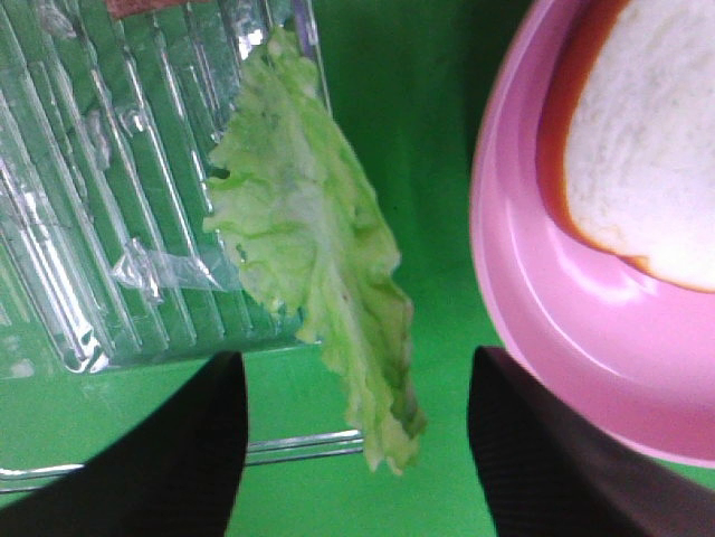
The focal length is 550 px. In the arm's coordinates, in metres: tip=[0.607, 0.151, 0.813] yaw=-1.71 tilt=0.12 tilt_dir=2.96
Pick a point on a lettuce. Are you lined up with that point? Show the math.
Lettuce: at (307, 247)
Going straight down, the gripper lands at: (353, 229)
Offset right in the image ≈ -0.015 m
Offset up in the image ≈ -0.002 m
Image right, in the arm's axes = (cos(yaw), sin(yaw)) = (cos(-1.71), sin(-1.71)) = (-0.139, -0.990)
Image up, in the arm's axes = (-sin(yaw), cos(yaw)) = (0.990, -0.139)
Move = offset right * image right + offset up * image up = -0.015 * (-0.139, -0.990) + (-0.002) * (0.990, -0.139) = (0.000, 0.015) m
New position = tip + move = (0.607, 0.151) + (0.000, 0.015) = (0.607, 0.166) m
Length of the move = sqrt(0.000^2 + 0.015^2) = 0.015 m
Lined up (within 0.02 m)? 0.015 < 0.02, so yes
